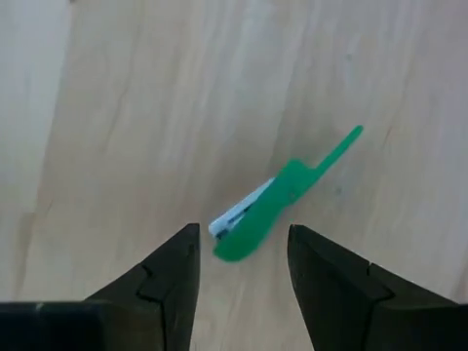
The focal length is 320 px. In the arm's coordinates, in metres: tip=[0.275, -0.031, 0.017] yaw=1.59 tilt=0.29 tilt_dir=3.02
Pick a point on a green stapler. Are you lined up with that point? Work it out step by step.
Green stapler: pixel (274, 203)
Going straight down, the gripper lands at: (236, 224)
Error right in the picture ≈ 0.015 m
Error up in the picture ≈ 0.008 m
Picture right, in the arm's axes = (cos(yaw), sin(yaw)) = (cos(1.59), sin(1.59)) = (-0.019, 1.000)
Picture up, in the arm's axes = (-sin(yaw), cos(yaw)) = (-1.000, -0.019)
Move = error right × picture right + error up × picture up = 0.015 × (-0.019, 1.000) + 0.008 × (-1.000, -0.019) = (-0.008, 0.015) m
Target = tip + move = (0.275, -0.031) + (-0.008, 0.015) = (0.267, -0.016) m
Distance to move = √((-0.008)² + 0.015²) = 0.017 m
Lined up (within 0.02 m)? 0.017 < 0.02, so yes
